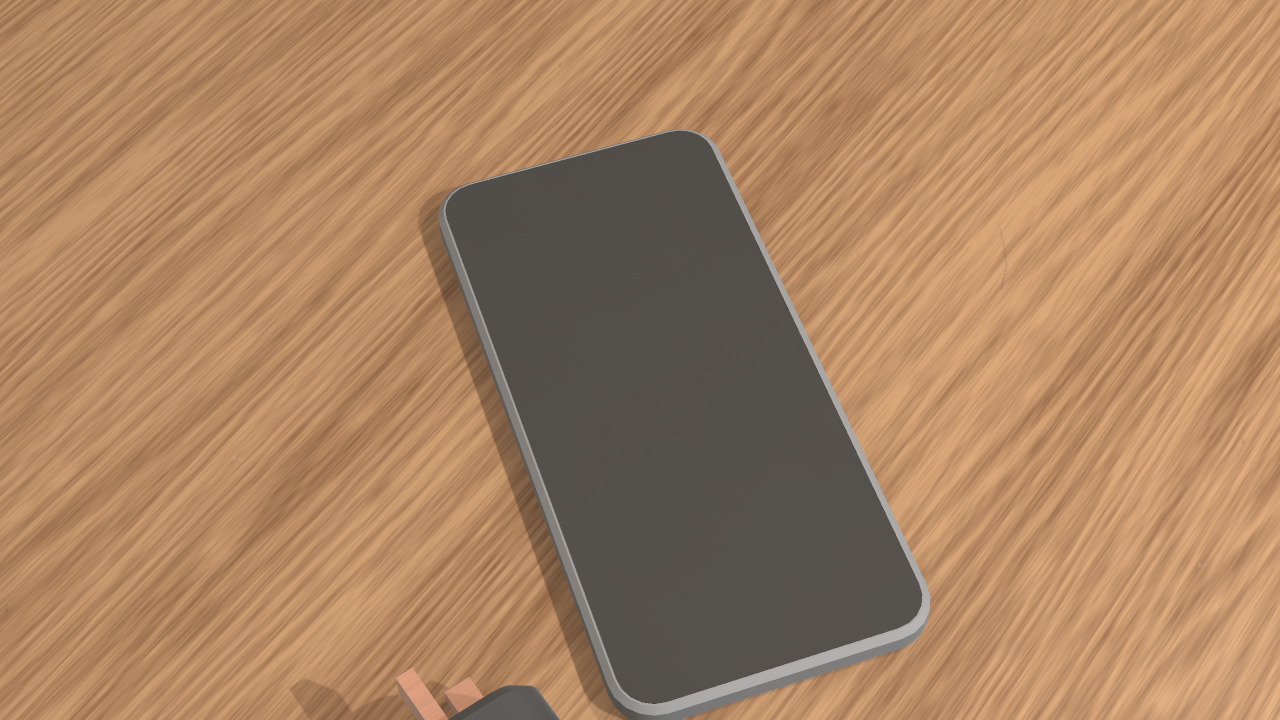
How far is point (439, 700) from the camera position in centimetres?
44.1

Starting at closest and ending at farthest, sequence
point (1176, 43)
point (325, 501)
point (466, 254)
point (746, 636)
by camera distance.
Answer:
point (746, 636)
point (325, 501)
point (466, 254)
point (1176, 43)

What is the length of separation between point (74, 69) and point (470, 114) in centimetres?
11.0

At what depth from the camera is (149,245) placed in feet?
1.680

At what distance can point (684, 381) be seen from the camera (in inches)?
18.81

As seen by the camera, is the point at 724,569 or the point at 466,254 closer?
the point at 724,569

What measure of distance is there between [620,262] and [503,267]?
2.9cm

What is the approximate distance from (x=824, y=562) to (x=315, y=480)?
0.396ft

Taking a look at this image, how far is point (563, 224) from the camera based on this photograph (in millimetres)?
505

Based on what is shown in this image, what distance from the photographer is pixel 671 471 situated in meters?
0.464

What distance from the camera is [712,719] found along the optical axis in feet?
1.436

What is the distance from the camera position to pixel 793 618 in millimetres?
442

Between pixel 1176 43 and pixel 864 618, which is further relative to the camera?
pixel 1176 43

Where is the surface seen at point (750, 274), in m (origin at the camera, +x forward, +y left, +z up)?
(0.496, -0.027, 0.021)

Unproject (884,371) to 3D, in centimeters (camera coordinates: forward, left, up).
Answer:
(48.9, -5.9, -0.3)

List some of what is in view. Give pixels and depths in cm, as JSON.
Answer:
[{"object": "phone", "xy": [678, 428], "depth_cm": 47.0}]

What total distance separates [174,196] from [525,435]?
12.3 cm

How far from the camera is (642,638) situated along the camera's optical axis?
0.440 metres
